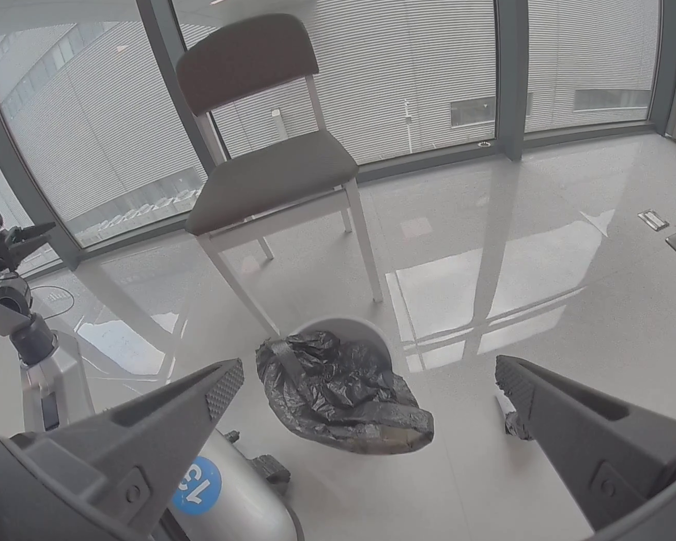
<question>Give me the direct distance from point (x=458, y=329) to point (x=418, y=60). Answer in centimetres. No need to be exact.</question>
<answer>114 centimetres</answer>
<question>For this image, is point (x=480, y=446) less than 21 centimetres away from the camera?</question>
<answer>no</answer>
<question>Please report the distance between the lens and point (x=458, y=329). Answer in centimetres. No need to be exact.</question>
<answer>68 centimetres</answer>
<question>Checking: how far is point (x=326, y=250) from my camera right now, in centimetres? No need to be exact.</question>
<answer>104 centimetres</answer>
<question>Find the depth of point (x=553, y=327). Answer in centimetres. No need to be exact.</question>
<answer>58 centimetres</answer>
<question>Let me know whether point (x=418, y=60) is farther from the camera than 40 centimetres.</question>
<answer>yes</answer>
